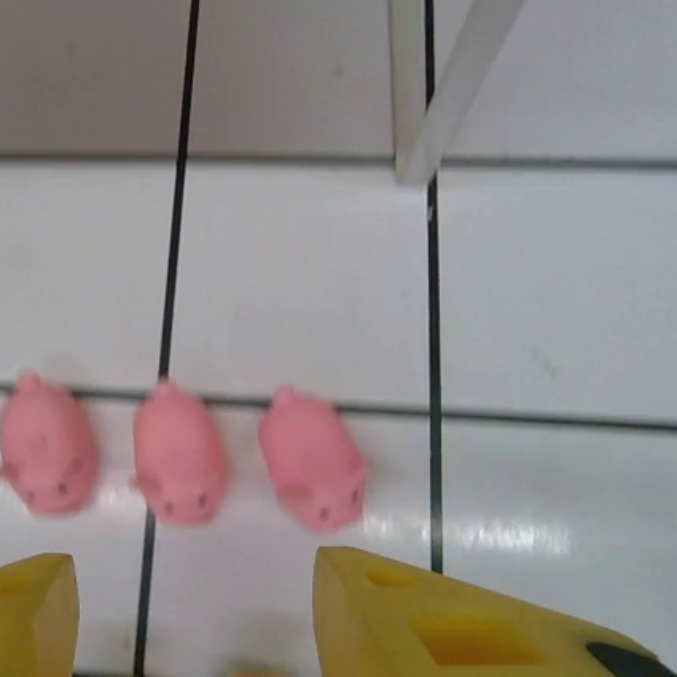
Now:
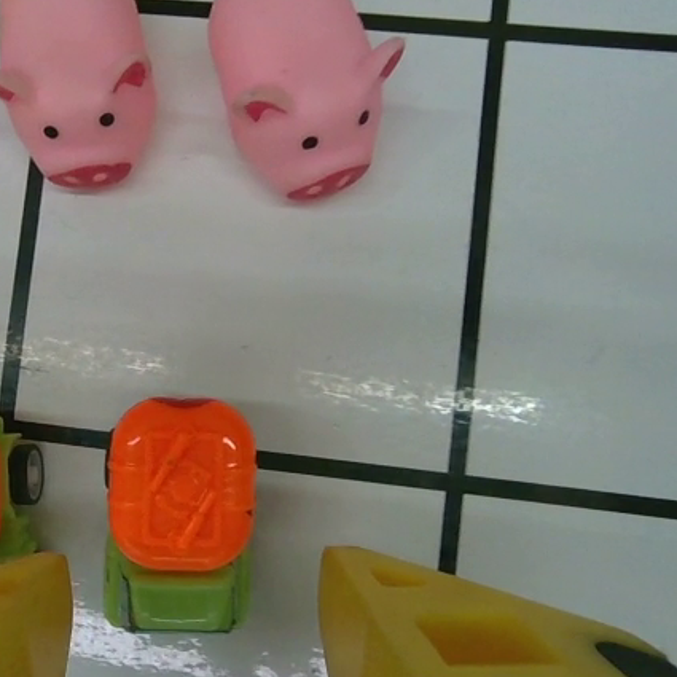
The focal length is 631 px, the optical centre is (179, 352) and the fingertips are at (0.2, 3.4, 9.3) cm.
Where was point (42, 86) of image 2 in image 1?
[164, 485]
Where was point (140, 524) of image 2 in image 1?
out of view
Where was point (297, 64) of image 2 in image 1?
[313, 470]
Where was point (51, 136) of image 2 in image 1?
[169, 508]
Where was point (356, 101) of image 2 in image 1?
[349, 490]
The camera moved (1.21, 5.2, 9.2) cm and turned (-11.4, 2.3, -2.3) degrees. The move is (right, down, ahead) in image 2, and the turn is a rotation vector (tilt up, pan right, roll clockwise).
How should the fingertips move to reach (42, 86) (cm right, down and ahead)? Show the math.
In image 1: (164, 485)
Lens distortion: small
With the camera's turn undone = (164, 485) rotated by (11.4, -2.3, 2.3) degrees = (136, 356)
Disparity in y = 356 − 86 = 270 px
Pixels from centre = 356 − 352 = 4 px
Depth = (focal length × move down − pixels from centre × move ahead) ÷ disparity = (631 × 5.2 − 4 × 9.2) ÷ 270 = (3281.2 − 36.8) ÷ 270 = 3244.4 ÷ 270 = 12.0 cm
Right of the camera = (x − centre x) × depth ÷ focal length = (42 − 179) × 12.0 ÷ 631 = -2.6 cm
Down from the camera = (y − centre y) × depth ÷ focal length = (86 − 352) × 12.0 ÷ 631 = -5.1 cm
Offset = (right, down, depth) − fingertips = (-2.6, -5.1, 12.0) − (0.2, 3.4, 9.3) = (-2.8, -8.5, 2.7) cm
Between the fingers? no
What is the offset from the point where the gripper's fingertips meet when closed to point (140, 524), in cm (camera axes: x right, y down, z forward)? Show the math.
In image 1: out of view, so can't triangulate
Estimated depth ≈ 10.4 cm
Right of the camera = (x − centre x) × depth ÷ focal length = (140 − 179) × 10.4 ÷ 631 = -0.6 cm
Down from the camera = (y − centre y) × depth ÷ focal length = (524 − 352) × 10.4 ÷ 631 = 2.8 cm
Offset = (right, down, depth) − fingertips = (-0.6, 2.8, 10.4) − (0.2, 3.4, 9.3) = (-0.8, -0.6, 1.1) cm
Between the fingers? maybe
